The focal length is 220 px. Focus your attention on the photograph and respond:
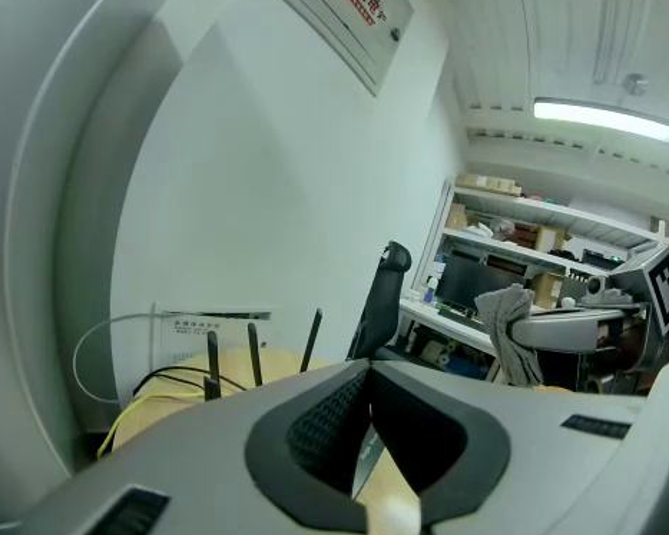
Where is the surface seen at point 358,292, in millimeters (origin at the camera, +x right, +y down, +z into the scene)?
(105, 111, 947)

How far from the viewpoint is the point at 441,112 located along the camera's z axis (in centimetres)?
141.8

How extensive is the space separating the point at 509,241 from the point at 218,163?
2.459 m

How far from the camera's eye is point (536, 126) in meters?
1.379

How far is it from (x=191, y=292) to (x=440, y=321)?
138.9 cm

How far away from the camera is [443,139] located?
1.576 meters

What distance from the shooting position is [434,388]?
0.071 metres

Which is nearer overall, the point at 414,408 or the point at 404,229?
the point at 414,408

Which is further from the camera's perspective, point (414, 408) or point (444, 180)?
point (444, 180)

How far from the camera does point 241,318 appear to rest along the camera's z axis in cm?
56.4

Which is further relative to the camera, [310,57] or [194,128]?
[310,57]

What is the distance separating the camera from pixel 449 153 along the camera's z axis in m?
1.747

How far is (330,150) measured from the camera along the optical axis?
59.3 centimetres

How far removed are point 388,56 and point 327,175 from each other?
0.538 m

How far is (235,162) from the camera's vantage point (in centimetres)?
43.9

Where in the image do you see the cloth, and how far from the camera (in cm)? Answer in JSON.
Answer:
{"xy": [506, 321], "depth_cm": 15.4}

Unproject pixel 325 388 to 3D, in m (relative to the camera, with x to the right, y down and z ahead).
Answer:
(-0.005, 0.049, 0.082)

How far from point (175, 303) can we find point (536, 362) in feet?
2.032
